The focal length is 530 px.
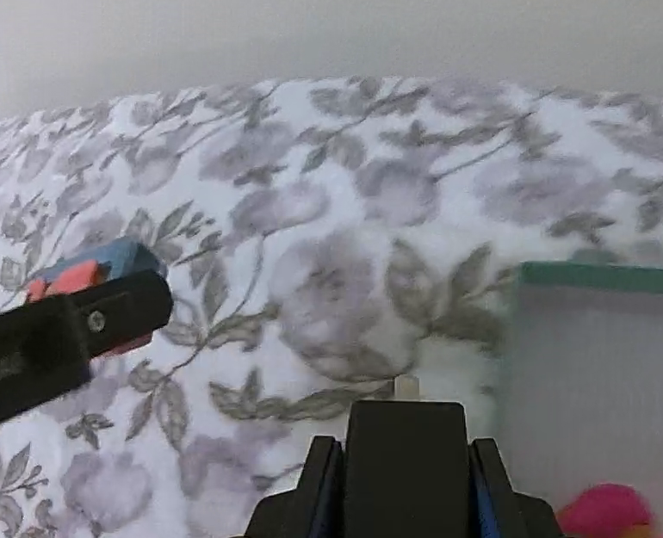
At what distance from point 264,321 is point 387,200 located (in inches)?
4.00

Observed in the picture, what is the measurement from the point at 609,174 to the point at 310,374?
0.204 meters

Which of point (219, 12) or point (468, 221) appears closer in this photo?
point (468, 221)

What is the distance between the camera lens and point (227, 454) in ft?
0.795

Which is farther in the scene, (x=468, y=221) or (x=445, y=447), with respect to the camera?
(x=468, y=221)

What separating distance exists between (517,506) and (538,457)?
12.7cm

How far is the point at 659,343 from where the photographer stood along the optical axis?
206mm

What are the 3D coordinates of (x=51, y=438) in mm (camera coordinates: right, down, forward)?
(-176, 99, 282)

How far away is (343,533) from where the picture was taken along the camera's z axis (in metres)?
0.088

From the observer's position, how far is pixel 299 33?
0.418 meters

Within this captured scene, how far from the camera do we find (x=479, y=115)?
1.109 ft

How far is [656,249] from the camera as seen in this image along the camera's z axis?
23.8cm

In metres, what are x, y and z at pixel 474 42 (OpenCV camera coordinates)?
(0.101, -0.170, 0.357)

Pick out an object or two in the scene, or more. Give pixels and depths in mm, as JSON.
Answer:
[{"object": "block", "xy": [86, 270], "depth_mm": 169}]

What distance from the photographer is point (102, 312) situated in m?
0.134

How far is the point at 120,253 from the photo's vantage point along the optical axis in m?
0.164

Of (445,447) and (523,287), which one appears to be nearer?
(445,447)

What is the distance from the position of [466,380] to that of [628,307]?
3.33 inches
